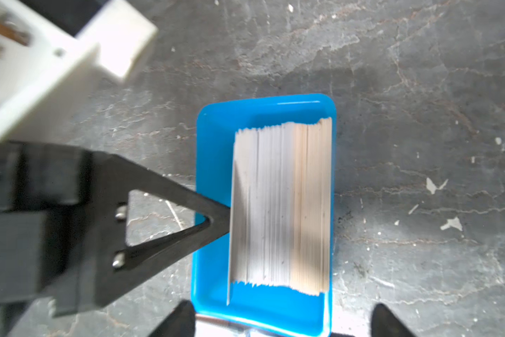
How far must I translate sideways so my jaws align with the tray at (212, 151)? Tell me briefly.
About 4.8 cm to the left.
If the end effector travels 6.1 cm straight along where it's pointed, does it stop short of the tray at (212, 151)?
Yes.
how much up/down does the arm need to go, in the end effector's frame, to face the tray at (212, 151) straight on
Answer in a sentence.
That's 3.0 cm up, gripper frame.
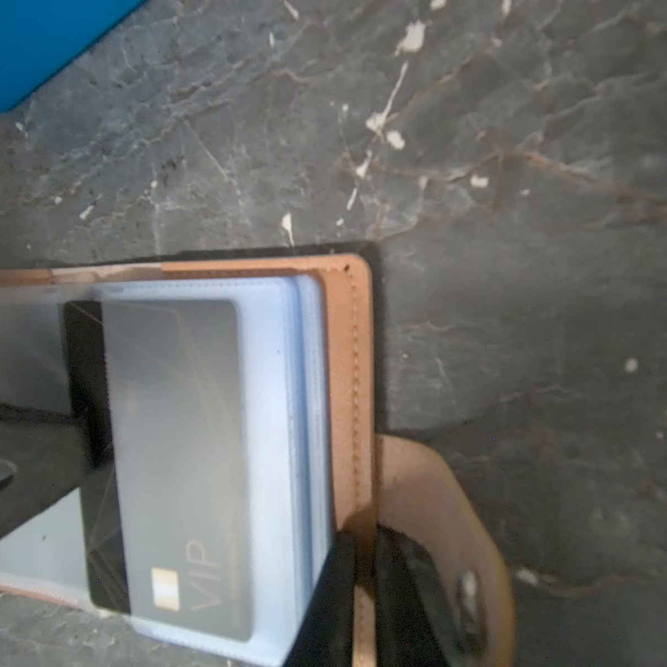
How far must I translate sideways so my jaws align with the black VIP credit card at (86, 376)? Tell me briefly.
About 7.8 cm to the left.
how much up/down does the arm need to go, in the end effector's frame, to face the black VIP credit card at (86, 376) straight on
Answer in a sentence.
That's 3.0 cm up, gripper frame.
